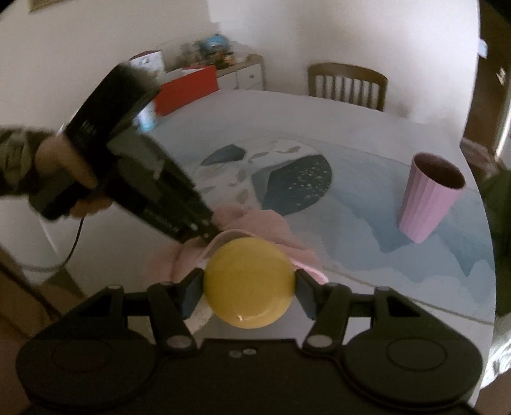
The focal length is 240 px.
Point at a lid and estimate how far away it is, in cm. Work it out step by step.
Pixel: (249, 282)
Opposite edges: (203, 282), (295, 282)
Size in the image = 295 - 203 = 92 px
Physical size ~ 5.0 cm
Depth = focal length * physical size / size in the image = 240 * 5.0 / 92 = 13.0 cm
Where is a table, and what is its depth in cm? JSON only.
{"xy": [399, 134], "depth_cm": 49.3}
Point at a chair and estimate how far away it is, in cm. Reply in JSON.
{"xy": [348, 85], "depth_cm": 114.6}
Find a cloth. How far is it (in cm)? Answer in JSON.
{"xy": [255, 223], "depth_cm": 23.6}
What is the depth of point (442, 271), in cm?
23.5
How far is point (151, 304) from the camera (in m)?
0.075
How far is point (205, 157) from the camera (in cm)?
47.7
